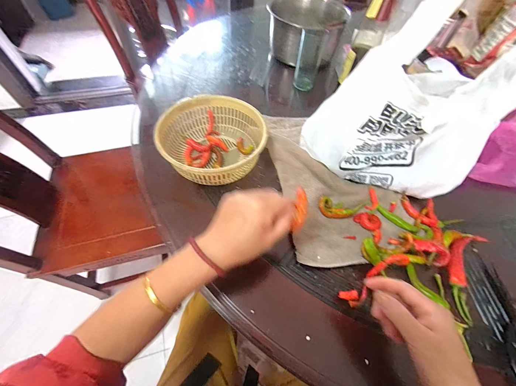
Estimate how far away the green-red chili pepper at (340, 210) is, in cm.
38.4
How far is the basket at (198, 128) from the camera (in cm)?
43.6
